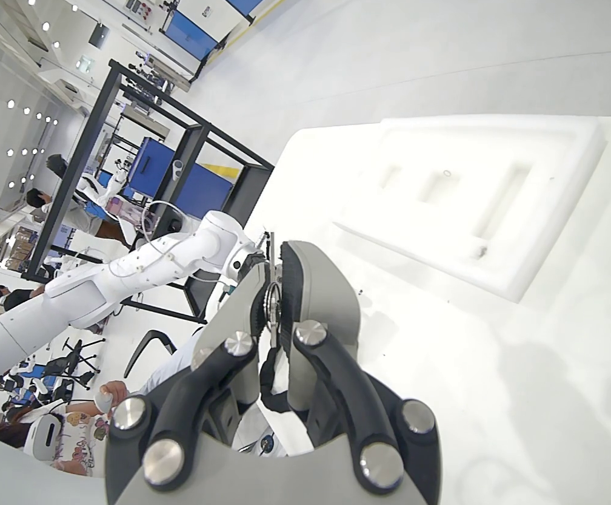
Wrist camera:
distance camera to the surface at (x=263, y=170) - 1.26 m.
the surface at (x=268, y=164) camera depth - 1.17 m.
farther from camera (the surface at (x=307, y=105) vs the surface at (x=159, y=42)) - The surface at (x=159, y=42).
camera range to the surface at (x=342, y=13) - 2.26 m.
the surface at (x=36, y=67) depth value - 4.34 m.
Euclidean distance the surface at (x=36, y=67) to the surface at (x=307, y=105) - 5.48 m.
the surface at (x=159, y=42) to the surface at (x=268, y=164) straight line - 4.93 m.
